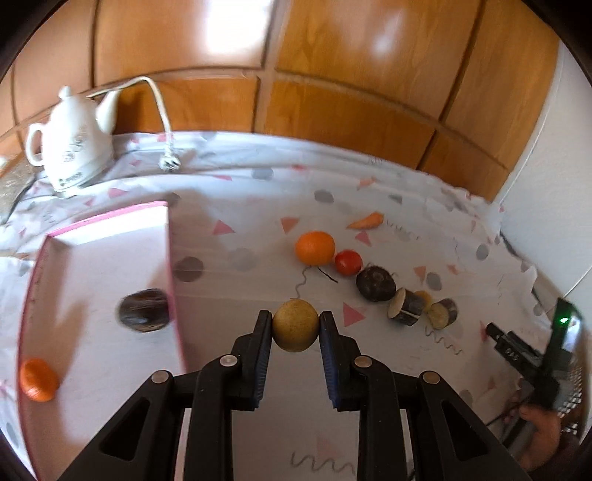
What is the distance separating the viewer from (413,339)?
208 mm

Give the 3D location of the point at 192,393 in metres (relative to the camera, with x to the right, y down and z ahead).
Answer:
(-0.034, 0.045, 0.060)

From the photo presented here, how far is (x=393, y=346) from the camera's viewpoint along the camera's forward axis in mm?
199

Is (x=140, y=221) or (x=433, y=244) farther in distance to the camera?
(x=433, y=244)

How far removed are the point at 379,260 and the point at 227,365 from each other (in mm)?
247

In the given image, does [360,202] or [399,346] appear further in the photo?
[360,202]

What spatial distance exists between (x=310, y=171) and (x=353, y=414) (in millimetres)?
309

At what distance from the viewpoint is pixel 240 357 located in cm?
7.6

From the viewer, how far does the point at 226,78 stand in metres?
0.30

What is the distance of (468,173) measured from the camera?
46.0cm

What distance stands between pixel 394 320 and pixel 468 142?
518 mm

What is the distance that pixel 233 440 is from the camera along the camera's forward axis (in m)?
0.12

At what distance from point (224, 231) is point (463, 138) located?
22.71 inches

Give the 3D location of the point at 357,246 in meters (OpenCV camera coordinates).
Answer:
(0.082, -0.014, 0.284)

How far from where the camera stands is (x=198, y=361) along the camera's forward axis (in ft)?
0.50

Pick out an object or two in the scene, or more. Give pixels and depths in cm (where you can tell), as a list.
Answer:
- dark fruit (143,310): 13.6 cm
- carrot (366,221): 30.6 cm
- cloth (259,236): 25.5 cm
- tomato (349,262): 23.7 cm
- pink tray (165,266)
- kettle (74,148)

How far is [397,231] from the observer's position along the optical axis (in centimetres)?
32.5

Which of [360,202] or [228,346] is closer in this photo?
[228,346]
